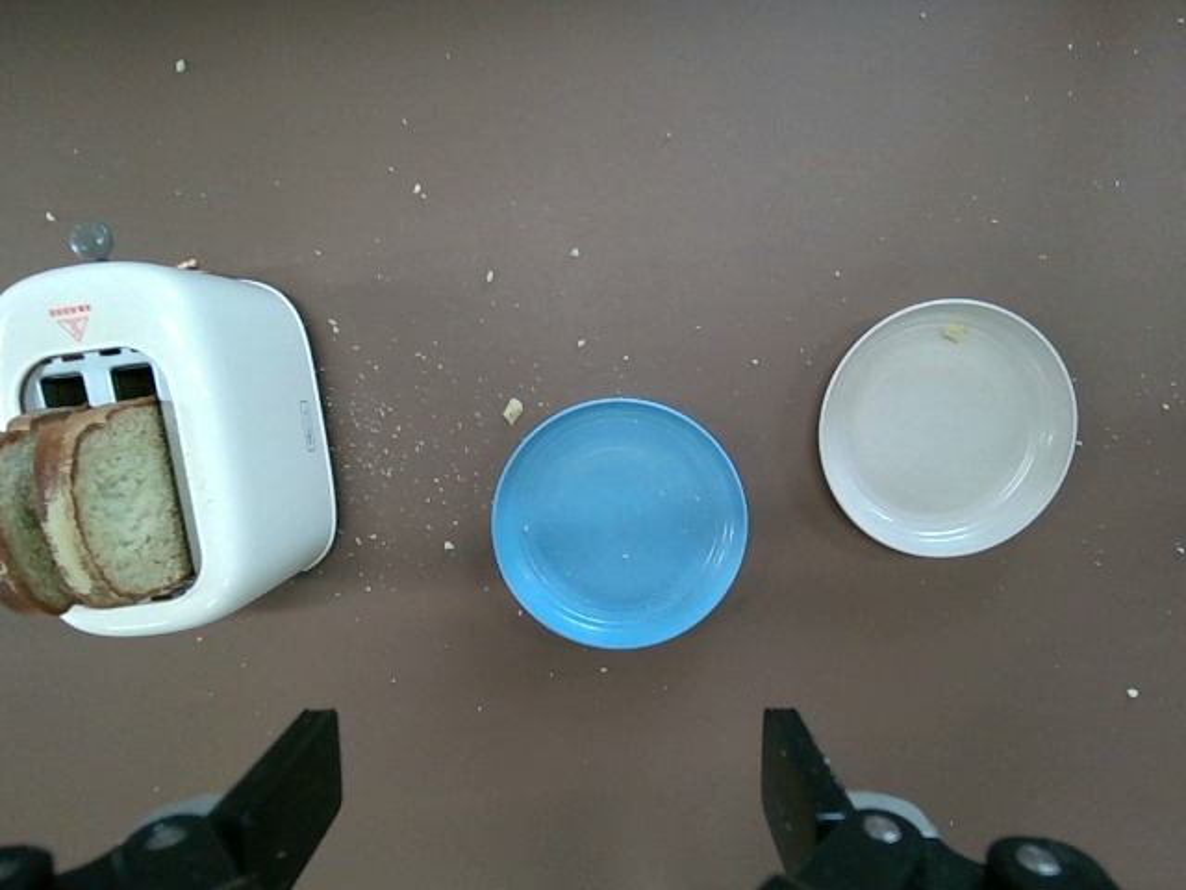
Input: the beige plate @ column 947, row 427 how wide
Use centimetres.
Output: 20.0
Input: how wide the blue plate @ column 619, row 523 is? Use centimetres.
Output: 19.9
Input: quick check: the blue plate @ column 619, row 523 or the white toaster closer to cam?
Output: white toaster
